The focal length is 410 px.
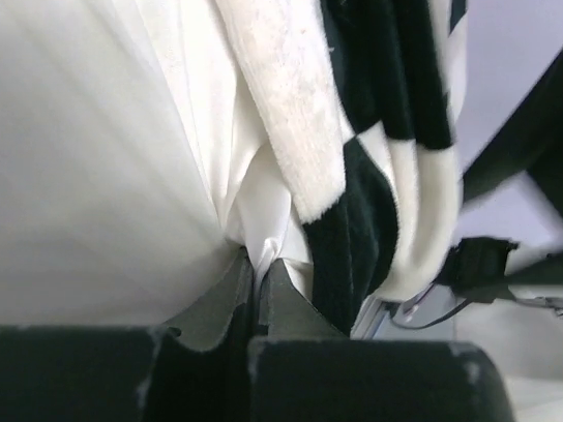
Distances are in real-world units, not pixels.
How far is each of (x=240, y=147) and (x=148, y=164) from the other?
0.095ft

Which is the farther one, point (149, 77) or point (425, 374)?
point (149, 77)

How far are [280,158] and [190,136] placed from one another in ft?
0.09

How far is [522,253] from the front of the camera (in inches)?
20.09

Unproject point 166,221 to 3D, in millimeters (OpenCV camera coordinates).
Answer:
(-37, 3, 129)

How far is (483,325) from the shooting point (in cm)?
104.2

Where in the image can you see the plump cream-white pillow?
[73, 146]

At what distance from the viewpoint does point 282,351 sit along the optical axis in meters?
0.03

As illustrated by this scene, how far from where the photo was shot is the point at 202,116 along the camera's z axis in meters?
0.12

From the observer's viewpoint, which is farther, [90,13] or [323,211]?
[323,211]

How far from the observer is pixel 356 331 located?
0.49 metres

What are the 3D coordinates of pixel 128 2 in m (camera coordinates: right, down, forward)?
(-0.039, -0.053, 0.101)

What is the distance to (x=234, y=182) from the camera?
0.13 m

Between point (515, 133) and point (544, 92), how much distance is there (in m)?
0.02

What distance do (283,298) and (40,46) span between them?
8.3cm

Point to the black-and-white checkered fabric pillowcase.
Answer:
(384, 63)

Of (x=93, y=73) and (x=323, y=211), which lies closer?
(x=93, y=73)

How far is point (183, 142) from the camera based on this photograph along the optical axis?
0.12 meters

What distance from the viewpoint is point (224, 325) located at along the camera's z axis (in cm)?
8.0
